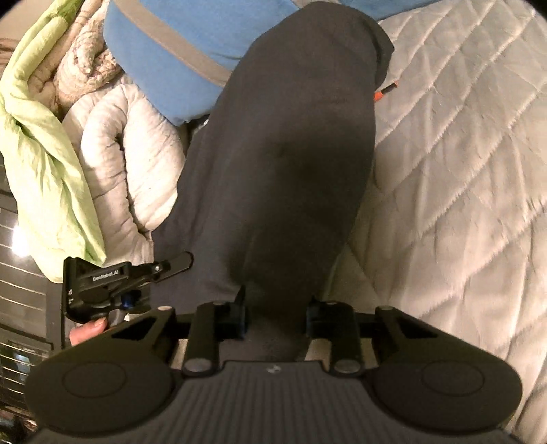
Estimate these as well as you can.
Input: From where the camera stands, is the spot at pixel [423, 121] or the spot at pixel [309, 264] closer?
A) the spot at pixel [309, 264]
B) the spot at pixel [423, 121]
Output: A
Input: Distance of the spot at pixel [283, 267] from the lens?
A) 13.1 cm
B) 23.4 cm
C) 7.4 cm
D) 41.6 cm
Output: A
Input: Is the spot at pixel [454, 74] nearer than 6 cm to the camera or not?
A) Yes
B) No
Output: B
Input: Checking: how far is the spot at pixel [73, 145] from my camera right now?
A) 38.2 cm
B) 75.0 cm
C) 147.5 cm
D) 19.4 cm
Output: A
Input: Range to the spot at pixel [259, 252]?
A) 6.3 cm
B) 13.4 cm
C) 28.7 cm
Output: B
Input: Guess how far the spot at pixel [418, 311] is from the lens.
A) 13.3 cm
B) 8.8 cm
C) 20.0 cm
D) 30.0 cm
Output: A
